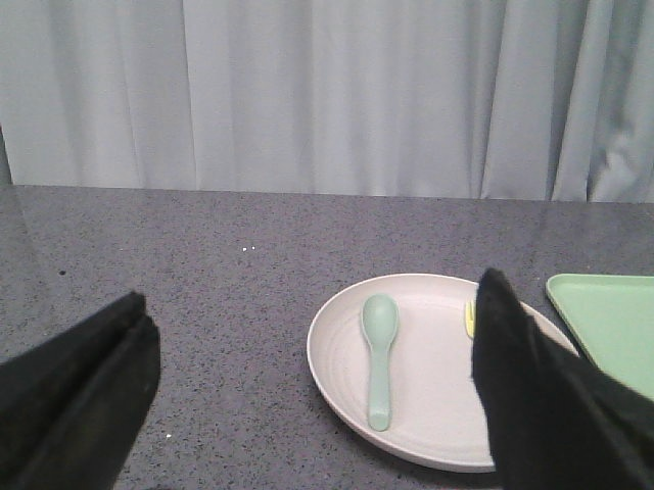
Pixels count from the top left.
**Range to the point at (193, 430)? Reply in plain English.**
The distance from the camera to the point at (193, 430) is 37.6 centimetres.

**please estimate depth for the point at (328, 124)
Reply in plain English.**
The estimated depth of the point at (328, 124) from the camera is 73.4 centimetres.

**Camera-wise, the point at (226, 423) or the point at (254, 149), which is closer? Reply in plain English.**
In this photo, of the point at (226, 423) and the point at (254, 149), the one closer to the camera is the point at (226, 423).

**Okay, the point at (634, 325) versus the point at (182, 90): which one's closer to the camera? Reply in plain English.**
Looking at the point at (634, 325) and the point at (182, 90), what sits nearer the lens is the point at (634, 325).

**Please report the distance between the lens and the point at (30, 99). Reply in plain English.**
The scene depth at the point at (30, 99) is 73.2 centimetres.

